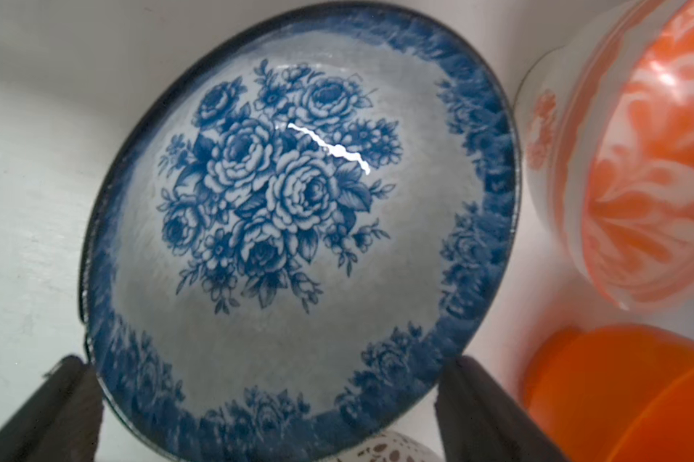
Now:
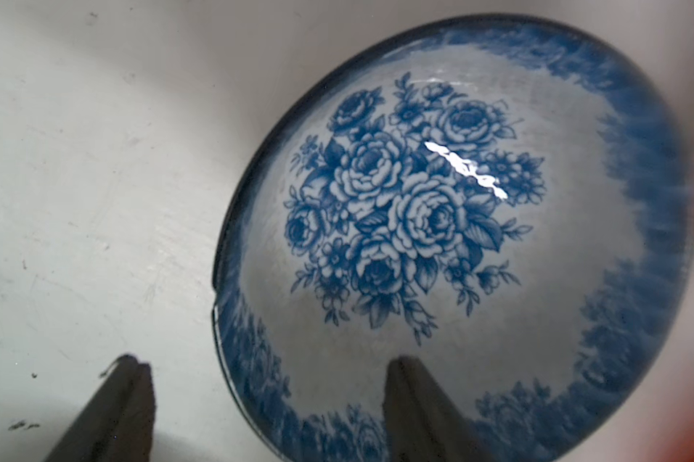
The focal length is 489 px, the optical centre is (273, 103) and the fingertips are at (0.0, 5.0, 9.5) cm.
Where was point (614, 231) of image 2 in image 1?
[460, 179]
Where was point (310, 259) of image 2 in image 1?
[193, 255]
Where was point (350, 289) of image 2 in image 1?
[237, 276]
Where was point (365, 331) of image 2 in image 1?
[256, 313]
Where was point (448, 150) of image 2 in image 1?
[313, 127]
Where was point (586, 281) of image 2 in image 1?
[442, 227]
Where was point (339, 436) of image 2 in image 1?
[238, 422]
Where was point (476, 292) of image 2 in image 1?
[354, 252]
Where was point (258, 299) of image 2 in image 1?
[139, 312]
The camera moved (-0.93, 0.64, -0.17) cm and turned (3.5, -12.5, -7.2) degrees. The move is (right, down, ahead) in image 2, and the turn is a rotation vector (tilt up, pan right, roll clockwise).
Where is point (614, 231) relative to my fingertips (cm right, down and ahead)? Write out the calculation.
Match in image 1: (460, 179)
Lens distortion: small
With the camera's turn undone = (460, 179) rotated by (-3.5, 12.5, 7.2) degrees = (584, 254)
Disparity in x = 584 - 614 = -30 px
Pixels from centre = 584 - 273 = 311 px
Depth = (focal length * move right - pixels from centre * move ahead) / disparity = (489 * (-0.93) - 311 * (-0.17)) / (-30) = (-454.77 - (-52.87)) / (-30) = -401.9 / (-30) = 13.4 cm
Right of the camera: about 9.4 cm
Down from the camera: about 3.3 cm
Offset = (right, down, depth) - fingertips = (9.4, 3.3, 13.4) - (0.0, 5.0, 9.5) = (9.4, -1.7, 3.9) cm
If I closed now, would that point be between the fingertips? no
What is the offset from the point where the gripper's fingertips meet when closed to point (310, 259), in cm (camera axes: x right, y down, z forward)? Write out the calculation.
Match in image 1: (193, 255)
Lens distortion: small
With the camera's turn undone = (193, 255) rotated by (-3.5, 12.5, 7.2) degrees = (279, 281)
Disparity in x = 279 - 310 = -31 px
Pixels from centre = 279 - 273 = 6 px
Depth = (focal length * move right - pixels from centre * move ahead) / disparity = (489 * (-0.93) - 6 * (-0.17)) / (-31) = (-454.77 - (-1.02)) / (-31) = -453.75 / (-31) = 14.6 cm
Right of the camera: about 1.1 cm
Down from the camera: about 4.4 cm
Offset = (right, down, depth) - fingertips = (1.1, 4.4, 14.6) - (0.0, 5.0, 9.5) = (1.1, -0.6, 5.1) cm
If I closed now, would that point be between the fingertips? no
